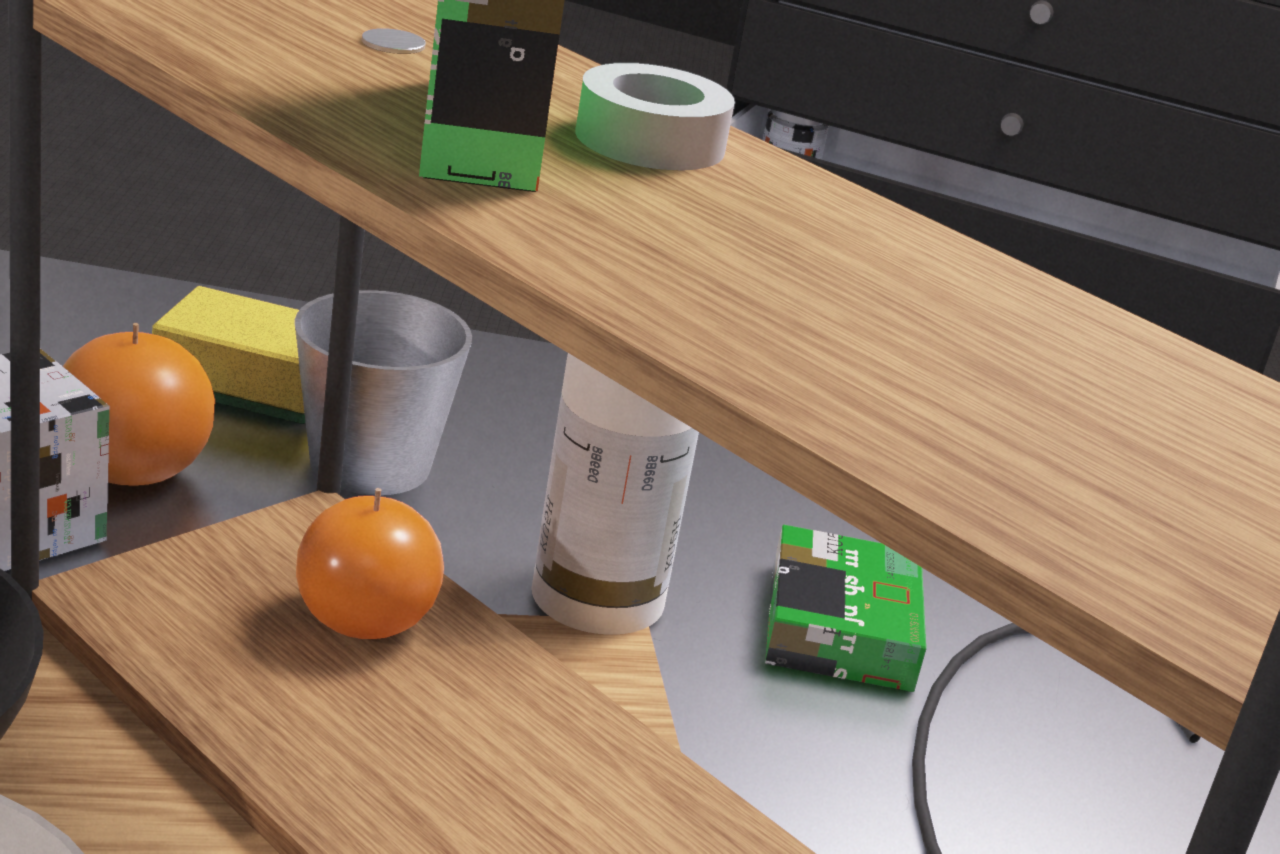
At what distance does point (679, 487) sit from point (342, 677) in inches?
6.84

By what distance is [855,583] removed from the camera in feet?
2.923

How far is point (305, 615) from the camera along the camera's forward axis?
0.817 m

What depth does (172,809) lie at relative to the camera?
71.4 cm

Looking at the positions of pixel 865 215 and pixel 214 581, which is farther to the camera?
pixel 214 581

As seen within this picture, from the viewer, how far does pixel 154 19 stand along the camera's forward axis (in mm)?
675

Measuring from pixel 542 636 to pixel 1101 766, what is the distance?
26.0cm

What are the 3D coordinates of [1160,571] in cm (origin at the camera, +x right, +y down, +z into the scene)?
(12.2, 3.4, 43.6)

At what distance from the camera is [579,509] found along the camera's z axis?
0.836 m

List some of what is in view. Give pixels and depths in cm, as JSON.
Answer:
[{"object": "bottle", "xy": [610, 506], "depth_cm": 83.0}, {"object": "sponge", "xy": [241, 350], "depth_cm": 98.1}]

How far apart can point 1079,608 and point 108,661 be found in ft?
1.568

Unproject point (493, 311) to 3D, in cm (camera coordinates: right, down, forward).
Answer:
(-21.7, -17.1, 273.9)

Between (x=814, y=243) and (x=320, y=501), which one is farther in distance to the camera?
(x=320, y=501)

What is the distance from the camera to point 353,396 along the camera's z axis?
2.968 feet

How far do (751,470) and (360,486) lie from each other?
22.2 cm

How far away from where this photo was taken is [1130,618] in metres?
0.415

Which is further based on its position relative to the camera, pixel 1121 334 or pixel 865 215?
pixel 865 215

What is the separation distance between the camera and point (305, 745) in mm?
740
